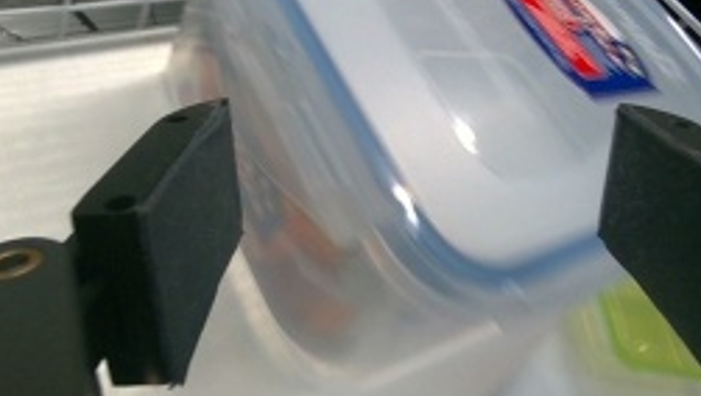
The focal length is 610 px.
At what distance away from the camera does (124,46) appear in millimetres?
457

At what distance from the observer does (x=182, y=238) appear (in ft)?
0.286

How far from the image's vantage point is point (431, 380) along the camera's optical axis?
0.418 meters

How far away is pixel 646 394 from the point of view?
51.3 centimetres

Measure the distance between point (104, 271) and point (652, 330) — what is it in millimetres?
537

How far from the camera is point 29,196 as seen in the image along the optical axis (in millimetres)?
359

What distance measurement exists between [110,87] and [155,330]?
1.275 feet

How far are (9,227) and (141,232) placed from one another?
1.027 ft

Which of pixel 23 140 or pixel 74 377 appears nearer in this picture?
pixel 74 377

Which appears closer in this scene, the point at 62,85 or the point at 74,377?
the point at 74,377

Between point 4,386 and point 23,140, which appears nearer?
point 4,386

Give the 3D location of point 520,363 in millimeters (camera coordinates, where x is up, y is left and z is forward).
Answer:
(-127, -131, 467)

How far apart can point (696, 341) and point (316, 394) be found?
29.8 cm

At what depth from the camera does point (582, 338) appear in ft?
1.692

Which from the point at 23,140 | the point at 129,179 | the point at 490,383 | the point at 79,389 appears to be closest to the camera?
the point at 79,389

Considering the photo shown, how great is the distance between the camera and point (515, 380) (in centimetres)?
45.4

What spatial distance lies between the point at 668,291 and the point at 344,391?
0.995ft

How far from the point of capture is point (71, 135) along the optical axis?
0.394 metres

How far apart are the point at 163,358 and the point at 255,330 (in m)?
0.294

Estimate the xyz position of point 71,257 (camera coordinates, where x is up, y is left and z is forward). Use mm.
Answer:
(-7, 34, 76)

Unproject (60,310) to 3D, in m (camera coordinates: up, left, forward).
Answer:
(-0.012, 0.031, 0.068)

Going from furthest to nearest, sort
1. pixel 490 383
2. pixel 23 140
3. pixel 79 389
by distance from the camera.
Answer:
pixel 490 383 → pixel 23 140 → pixel 79 389

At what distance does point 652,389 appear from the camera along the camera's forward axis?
1.711 feet
